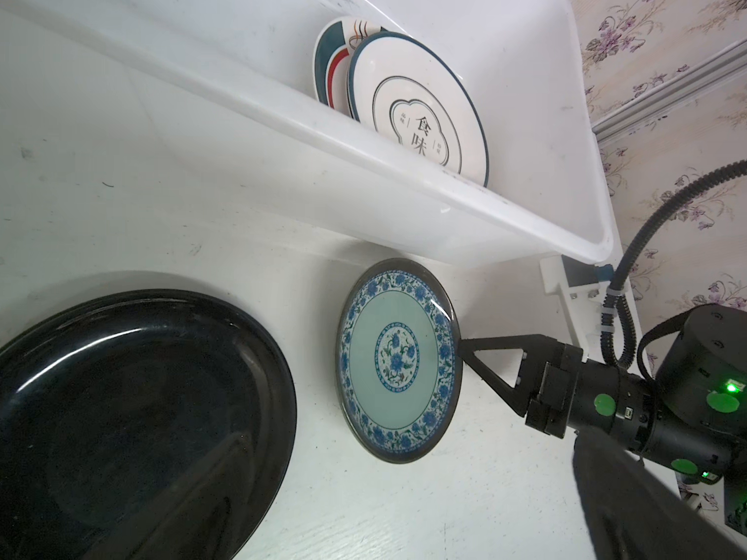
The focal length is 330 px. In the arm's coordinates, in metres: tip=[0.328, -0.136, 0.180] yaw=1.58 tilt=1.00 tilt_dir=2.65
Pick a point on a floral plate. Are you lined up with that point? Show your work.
Floral plate: pixel (398, 334)
Going straight down, the gripper lands at: (269, 418)
Offset right in the image ≈ 0.093 m
Offset up in the image ≈ 0.057 m
Image right, in the arm's axes = (cos(yaw), sin(yaw)) = (cos(1.58), sin(1.58)) = (-0.009, 1.000)
Image up, in the arm's axes = (-sin(yaw), cos(yaw)) = (-1.000, -0.009)
Move = offset right × image right + offset up × image up = 0.093 × (-0.009, 1.000) + 0.057 × (-1.000, -0.009) = (-0.058, 0.092) m
Goal = tip + move = (0.328, -0.136) + (-0.058, 0.092) = (0.270, -0.044) m
Distance to move = √((-0.058)² + 0.092²) = 0.109 m
Lined up (within 0.02 m)? 0.109 ≥ 0.02, so no
